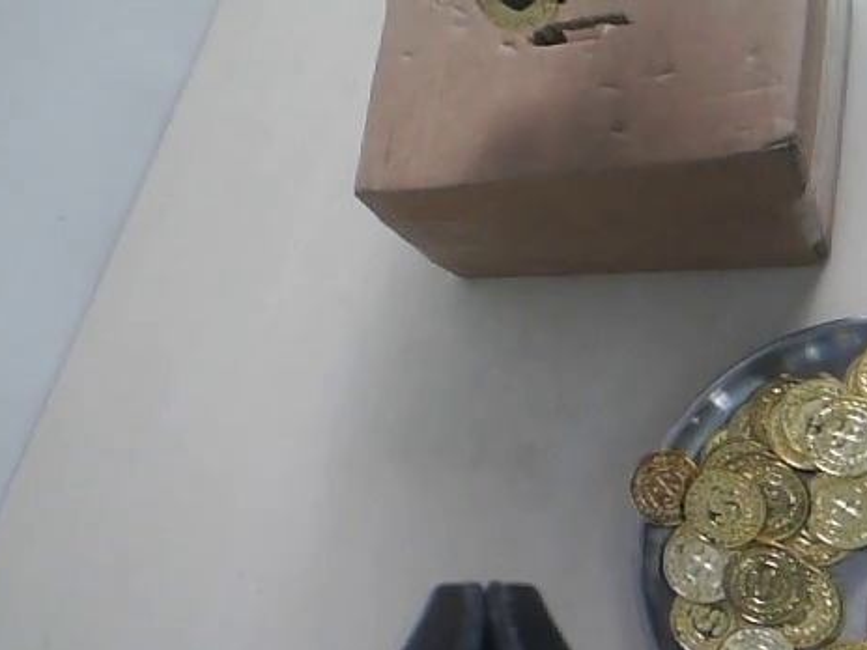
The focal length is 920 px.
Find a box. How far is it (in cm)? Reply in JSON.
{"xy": [668, 141], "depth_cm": 34.7}
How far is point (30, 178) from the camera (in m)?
0.599
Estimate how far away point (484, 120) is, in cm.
39.2
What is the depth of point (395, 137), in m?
0.414
